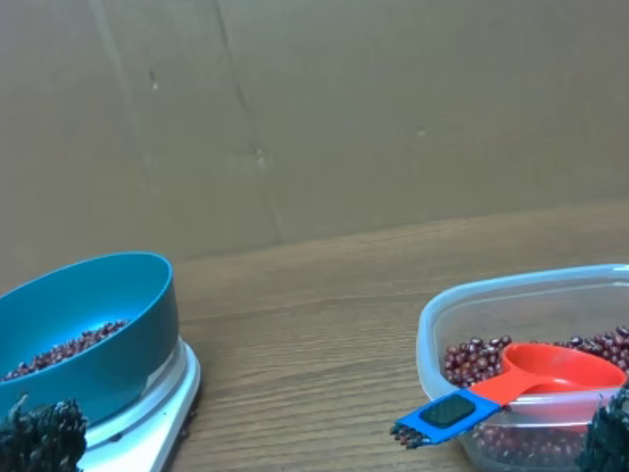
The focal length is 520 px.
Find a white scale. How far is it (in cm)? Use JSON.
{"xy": [131, 442], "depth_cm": 34.8}
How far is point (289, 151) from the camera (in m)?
0.61
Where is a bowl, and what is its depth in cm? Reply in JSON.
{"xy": [113, 286], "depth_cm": 44.5}
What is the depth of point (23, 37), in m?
0.59
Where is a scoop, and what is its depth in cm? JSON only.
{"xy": [544, 369], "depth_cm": 28.1}
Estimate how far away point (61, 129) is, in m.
0.63
